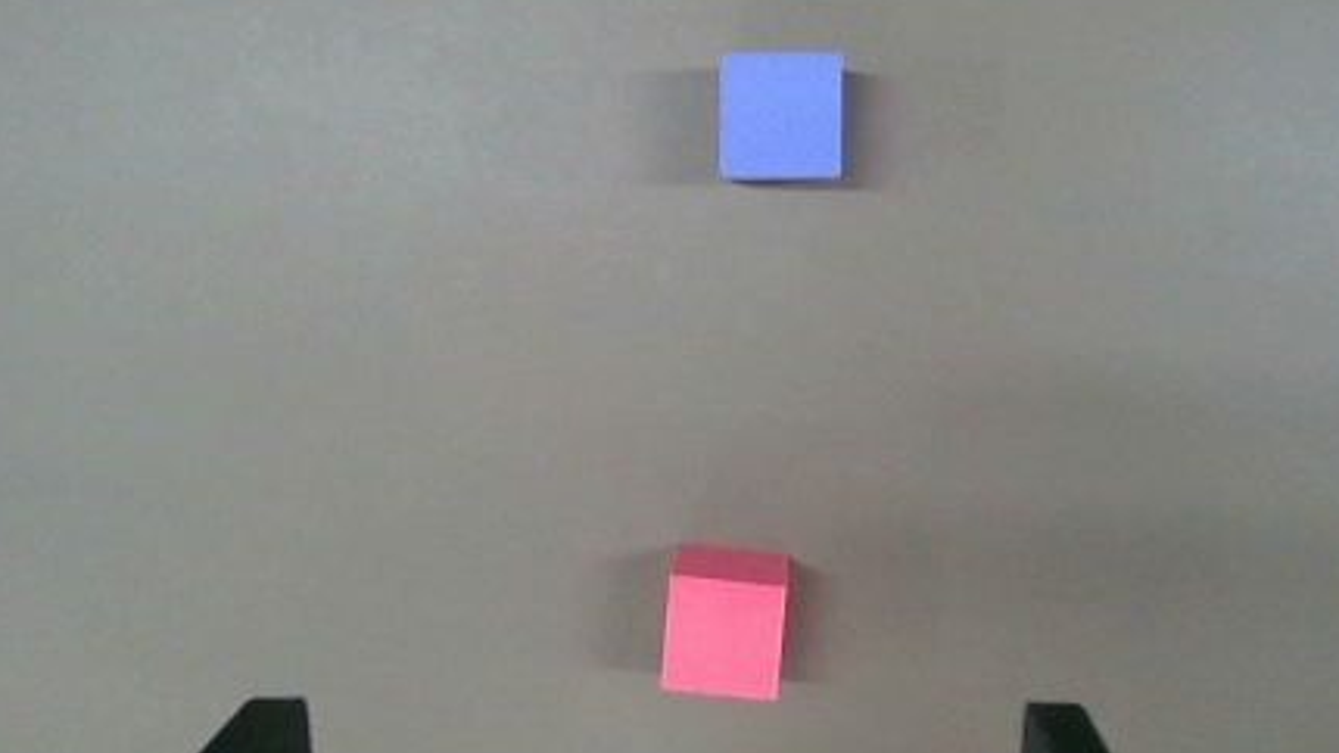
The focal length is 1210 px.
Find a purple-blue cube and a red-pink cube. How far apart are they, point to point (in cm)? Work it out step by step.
Purple-blue cube: pixel (786, 116), depth: about 59.7 cm
Red-pink cube: pixel (727, 626), depth: about 62.4 cm
Gap in the image plane: about 26.1 cm
Depth gap = 62.4 - 59.7 = 2.7 cm
Straight-line distance = sqrt(gap in the image plane^2 + depth gap^2) = sqrt(26.1^2 + 2.7^2) = 26.2 cm
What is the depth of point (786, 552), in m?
0.677
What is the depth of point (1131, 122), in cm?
65.2
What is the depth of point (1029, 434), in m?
0.668
